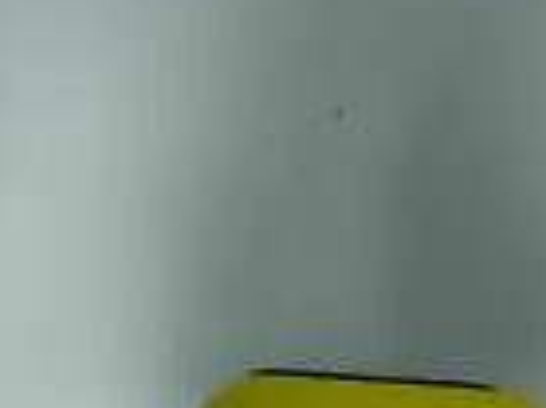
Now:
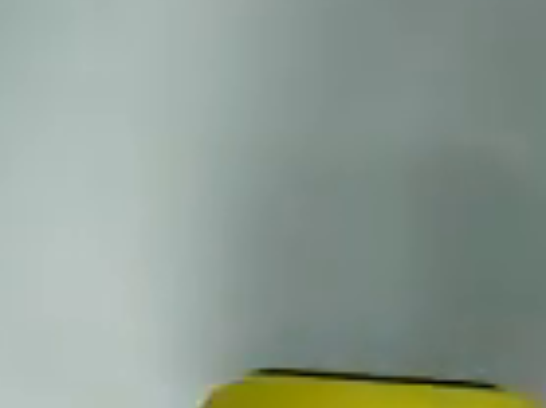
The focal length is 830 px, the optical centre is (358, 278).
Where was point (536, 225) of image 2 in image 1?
out of view
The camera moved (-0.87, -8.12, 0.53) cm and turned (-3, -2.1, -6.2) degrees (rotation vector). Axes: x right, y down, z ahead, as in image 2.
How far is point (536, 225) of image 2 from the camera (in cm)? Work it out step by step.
Same point in image 1: out of view, so can't triangulate
Depth ≈ 17.4 cm
